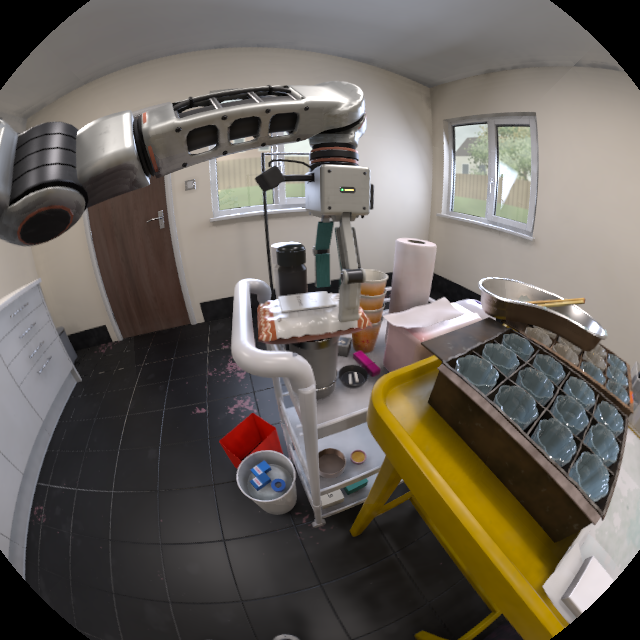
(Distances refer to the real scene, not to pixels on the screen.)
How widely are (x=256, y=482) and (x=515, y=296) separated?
0.863 metres

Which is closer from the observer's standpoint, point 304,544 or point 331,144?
point 331,144

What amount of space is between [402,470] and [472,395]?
0.100 meters

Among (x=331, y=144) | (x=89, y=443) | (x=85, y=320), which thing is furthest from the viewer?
(x=85, y=320)

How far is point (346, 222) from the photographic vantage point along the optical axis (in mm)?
256

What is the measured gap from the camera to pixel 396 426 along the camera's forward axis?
20.9cm

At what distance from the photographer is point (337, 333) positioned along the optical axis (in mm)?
322

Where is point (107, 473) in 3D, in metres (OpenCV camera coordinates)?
(-1.096, 0.792, 0.681)

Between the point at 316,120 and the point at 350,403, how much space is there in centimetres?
41.5

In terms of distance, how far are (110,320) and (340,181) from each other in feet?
8.115

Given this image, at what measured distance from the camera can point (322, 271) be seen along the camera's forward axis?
1.278ft

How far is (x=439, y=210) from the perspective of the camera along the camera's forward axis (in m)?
2.300

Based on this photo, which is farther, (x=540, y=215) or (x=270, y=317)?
(x=540, y=215)

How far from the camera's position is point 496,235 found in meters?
1.714

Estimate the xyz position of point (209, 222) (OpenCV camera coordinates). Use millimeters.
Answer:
(-914, -806, 1703)

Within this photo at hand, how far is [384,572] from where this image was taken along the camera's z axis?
0.468 metres

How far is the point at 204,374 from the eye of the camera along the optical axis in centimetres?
143.6

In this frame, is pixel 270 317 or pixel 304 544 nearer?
pixel 270 317

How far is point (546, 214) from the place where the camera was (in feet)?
3.805

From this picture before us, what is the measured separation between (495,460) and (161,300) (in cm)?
233.1

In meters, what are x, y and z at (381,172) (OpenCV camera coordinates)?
(0.619, -1.485, 2.017)

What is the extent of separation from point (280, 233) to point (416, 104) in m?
2.196

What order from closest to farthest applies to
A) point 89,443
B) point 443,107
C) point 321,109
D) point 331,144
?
point 321,109, point 331,144, point 89,443, point 443,107
